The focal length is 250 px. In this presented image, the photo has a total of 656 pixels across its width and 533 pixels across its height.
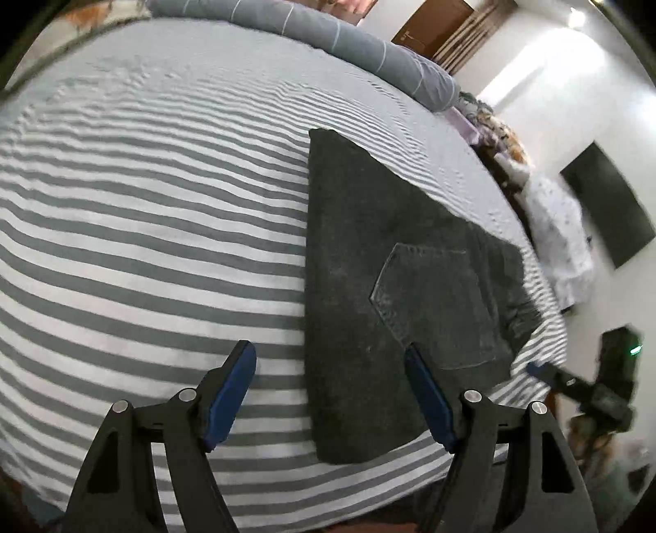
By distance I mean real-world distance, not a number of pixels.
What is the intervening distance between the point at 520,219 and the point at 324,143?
179.8 centimetres

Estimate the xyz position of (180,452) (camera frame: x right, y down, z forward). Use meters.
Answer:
(-0.037, 0.044, 0.043)

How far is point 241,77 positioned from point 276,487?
421 mm

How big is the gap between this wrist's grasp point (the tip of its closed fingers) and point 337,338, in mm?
5

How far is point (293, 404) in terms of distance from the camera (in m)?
0.114

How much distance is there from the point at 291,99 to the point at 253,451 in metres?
0.365

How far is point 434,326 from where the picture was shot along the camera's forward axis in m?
0.169

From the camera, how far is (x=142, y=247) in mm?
107

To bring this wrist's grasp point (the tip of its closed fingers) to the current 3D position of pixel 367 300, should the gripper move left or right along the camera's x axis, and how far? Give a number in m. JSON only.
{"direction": "right", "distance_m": 0.023}

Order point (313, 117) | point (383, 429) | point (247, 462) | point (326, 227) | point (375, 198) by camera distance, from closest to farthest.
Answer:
point (247, 462)
point (383, 429)
point (326, 227)
point (375, 198)
point (313, 117)

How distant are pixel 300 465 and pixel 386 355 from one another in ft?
0.264

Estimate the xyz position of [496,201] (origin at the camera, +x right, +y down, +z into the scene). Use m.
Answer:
(0.516, -0.230, 0.618)

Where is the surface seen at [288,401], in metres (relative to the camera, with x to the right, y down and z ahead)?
(-0.020, 0.062, 0.113)

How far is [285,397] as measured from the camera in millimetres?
113

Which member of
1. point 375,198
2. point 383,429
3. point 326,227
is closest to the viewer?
point 383,429

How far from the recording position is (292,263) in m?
0.151

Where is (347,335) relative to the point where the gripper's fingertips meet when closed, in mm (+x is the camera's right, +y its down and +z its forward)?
(11, -3, 3)

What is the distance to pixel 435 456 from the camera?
0.492ft

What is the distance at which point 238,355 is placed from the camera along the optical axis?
0.092 metres

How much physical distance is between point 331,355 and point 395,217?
12.3 cm

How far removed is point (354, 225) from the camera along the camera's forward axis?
0.171 m

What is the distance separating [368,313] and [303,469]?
0.099 metres

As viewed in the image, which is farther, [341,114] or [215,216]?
[341,114]

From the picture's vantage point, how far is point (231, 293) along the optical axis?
123mm

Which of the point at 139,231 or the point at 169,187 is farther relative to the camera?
the point at 169,187

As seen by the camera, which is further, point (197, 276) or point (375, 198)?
point (375, 198)

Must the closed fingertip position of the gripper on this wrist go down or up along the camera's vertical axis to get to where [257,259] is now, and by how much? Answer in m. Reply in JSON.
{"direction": "up", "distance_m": 0.045}
